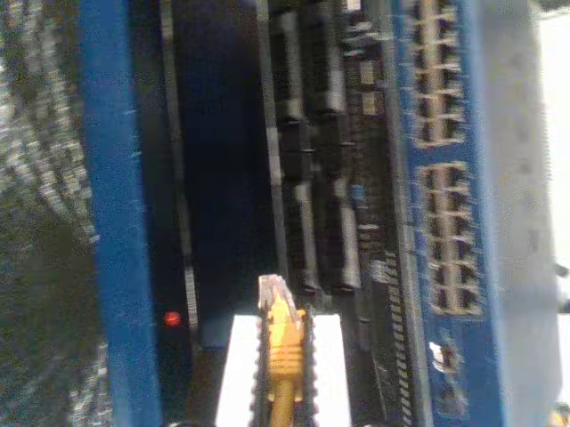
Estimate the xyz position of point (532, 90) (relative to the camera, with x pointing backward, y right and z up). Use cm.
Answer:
(-43.7, 19.2, 9.7)

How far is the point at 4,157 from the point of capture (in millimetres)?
300

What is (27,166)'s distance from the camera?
311mm

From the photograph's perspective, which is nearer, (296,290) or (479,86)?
(479,86)

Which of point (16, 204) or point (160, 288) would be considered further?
point (160, 288)

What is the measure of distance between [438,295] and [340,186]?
0.09m

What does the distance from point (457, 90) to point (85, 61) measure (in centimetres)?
26.2

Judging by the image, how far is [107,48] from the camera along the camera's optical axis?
1.356 feet

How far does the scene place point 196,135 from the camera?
41.1 centimetres

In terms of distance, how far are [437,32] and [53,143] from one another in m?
0.23

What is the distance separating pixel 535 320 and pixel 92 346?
0.30 metres

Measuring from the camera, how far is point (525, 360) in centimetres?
34.5

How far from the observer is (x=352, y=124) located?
325 millimetres

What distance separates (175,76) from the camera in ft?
1.35

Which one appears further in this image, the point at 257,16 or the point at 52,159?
the point at 257,16

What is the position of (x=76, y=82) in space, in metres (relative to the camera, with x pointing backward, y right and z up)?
(-0.339, -0.133, 0.080)

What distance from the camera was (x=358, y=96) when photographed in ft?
1.06
